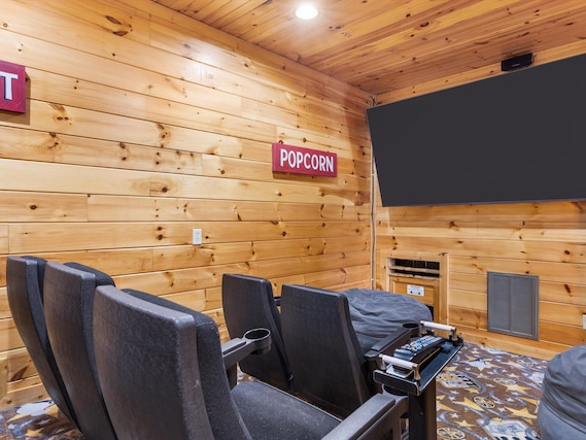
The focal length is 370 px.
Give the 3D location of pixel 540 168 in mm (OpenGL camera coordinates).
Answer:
(2026, 422, -3082)

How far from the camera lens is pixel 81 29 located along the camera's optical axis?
2.15m

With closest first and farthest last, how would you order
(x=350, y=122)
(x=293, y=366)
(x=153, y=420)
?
(x=153, y=420) → (x=293, y=366) → (x=350, y=122)

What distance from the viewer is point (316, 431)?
1.24m

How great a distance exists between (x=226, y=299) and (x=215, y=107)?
1502mm

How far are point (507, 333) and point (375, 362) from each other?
2398mm

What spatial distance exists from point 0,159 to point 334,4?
7.31 feet

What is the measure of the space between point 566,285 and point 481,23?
2.23 meters

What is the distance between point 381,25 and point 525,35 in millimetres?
1189

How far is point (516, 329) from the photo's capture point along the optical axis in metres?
3.35

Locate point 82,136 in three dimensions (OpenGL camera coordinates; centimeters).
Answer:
(-123, 49, -215)

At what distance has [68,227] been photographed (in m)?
2.10

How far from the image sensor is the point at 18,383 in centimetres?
197

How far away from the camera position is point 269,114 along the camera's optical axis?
320 centimetres

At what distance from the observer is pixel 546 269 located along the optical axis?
3245 mm

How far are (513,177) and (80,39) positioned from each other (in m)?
3.39

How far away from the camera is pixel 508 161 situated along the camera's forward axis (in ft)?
10.5

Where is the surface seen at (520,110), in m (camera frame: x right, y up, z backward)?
(1.85, 0.89, -3.06)

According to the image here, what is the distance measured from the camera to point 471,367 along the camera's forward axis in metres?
2.96

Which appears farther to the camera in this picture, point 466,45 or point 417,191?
point 417,191

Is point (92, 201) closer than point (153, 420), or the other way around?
point (153, 420)

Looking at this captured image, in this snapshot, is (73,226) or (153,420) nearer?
(153,420)

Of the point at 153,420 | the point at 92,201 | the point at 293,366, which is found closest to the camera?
the point at 153,420
